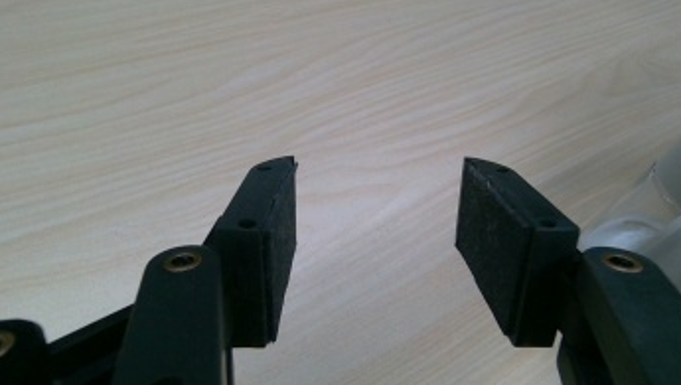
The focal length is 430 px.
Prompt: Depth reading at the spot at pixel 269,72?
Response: 29 cm

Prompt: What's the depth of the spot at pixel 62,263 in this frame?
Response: 20 cm

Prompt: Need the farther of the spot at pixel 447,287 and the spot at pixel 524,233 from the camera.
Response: the spot at pixel 447,287

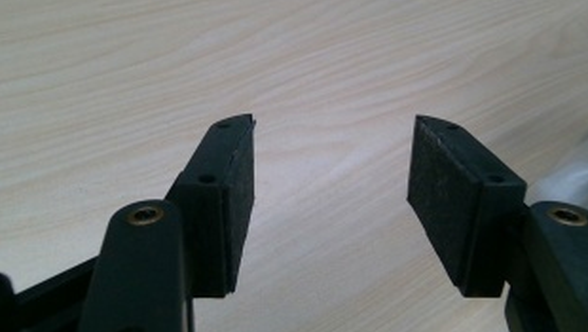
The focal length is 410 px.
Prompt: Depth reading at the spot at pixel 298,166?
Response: 23 cm

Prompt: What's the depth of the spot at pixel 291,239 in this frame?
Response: 21 cm

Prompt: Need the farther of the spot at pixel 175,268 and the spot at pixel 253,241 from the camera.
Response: the spot at pixel 253,241

